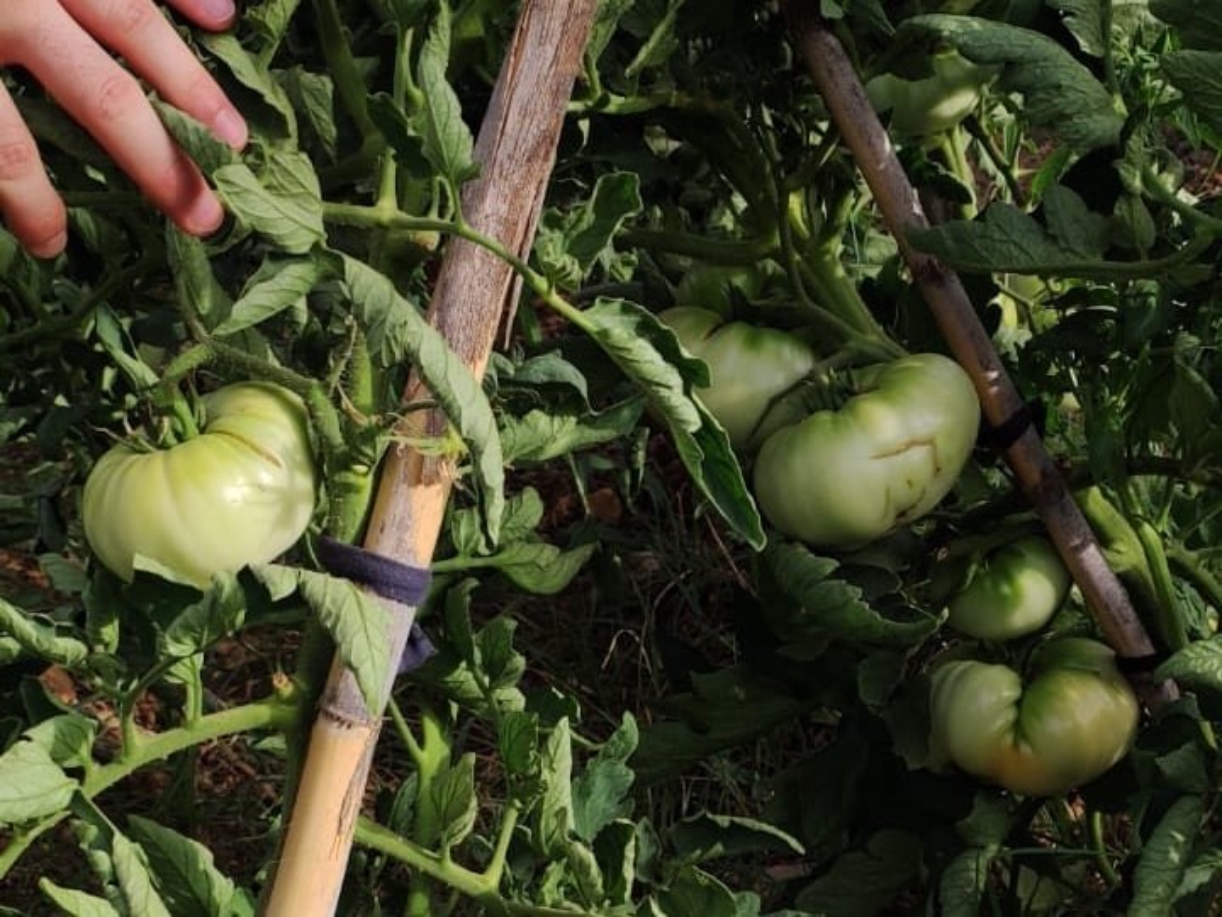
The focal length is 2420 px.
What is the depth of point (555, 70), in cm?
91.6
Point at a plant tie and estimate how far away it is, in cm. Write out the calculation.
Location: (384, 588)
Edge pixels: (325, 535), (435, 652)
Size in pixels = sqrt((435 - 325)^2 + (652 - 535)^2) = 161 px
Actual size ≈ 6.0 cm
Depth = focal length * actual size / size in pixels = 2420 * 6.0 / 161 = 90.2 cm
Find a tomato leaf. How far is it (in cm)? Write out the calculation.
Location: (676, 405)
Edge pixels: (603, 298), (762, 544)
Size in pixels = sqrt((762 - 603)^2 + (544 - 298)^2) = 293 px
Actual size ≈ 10.7 cm
Depth = focal length * actual size / size in pixels = 2420 * 10.7 / 293 = 88.4 cm
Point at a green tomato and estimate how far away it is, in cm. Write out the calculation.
Location: (207, 489)
Edge pixels: (92, 547), (309, 440)
Size in pixels = sqrt((309 - 92)^2 + (547 - 440)^2) = 242 px
Actual size ≈ 9.1 cm
Depth = focal length * actual size / size in pixels = 2420 * 9.1 / 242 = 91.0 cm
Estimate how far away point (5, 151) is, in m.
0.891
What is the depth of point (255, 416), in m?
0.925
